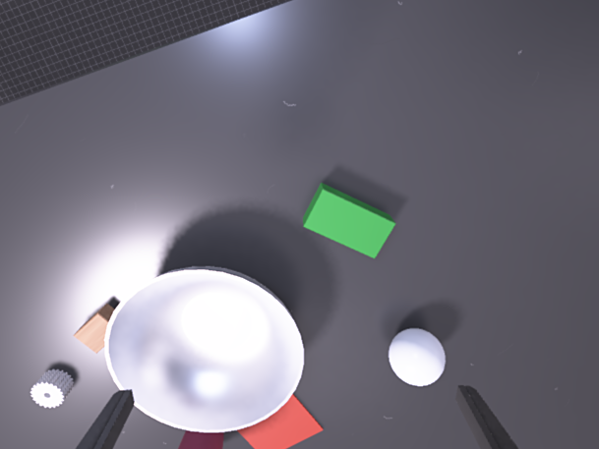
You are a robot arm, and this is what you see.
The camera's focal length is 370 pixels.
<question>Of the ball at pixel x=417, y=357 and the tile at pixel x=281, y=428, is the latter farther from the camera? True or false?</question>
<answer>true</answer>
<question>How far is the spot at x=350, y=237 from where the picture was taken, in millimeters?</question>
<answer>353 mm</answer>
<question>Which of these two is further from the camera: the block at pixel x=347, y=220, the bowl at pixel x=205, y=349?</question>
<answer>the bowl</answer>
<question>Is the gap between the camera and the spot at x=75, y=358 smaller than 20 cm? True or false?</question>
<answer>false</answer>
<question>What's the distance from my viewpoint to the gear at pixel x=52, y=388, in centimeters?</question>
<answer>41.5 cm</answer>
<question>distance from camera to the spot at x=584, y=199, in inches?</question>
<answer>14.6 in</answer>
